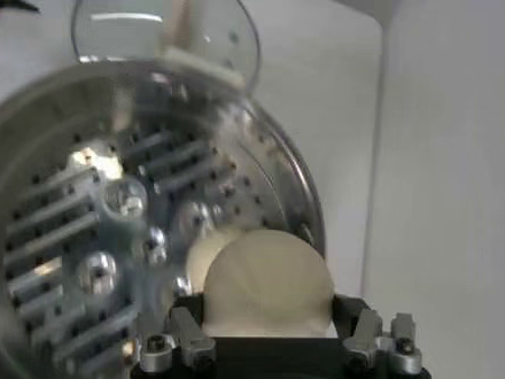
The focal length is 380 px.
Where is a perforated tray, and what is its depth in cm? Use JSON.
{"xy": [72, 264], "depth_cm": 34.0}
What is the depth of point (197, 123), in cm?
39.7
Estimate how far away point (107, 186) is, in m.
0.365
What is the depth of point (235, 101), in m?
0.351
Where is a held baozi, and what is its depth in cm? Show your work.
Position in the image: (269, 284)
Opposite edges: (202, 283), (332, 283)
Size in pixels = 332 − 202 = 130 px
Real size ≈ 8.0 cm
Distance = focal length × real size / size in pixels = 380 × 8.0 / 130 = 23.4 cm
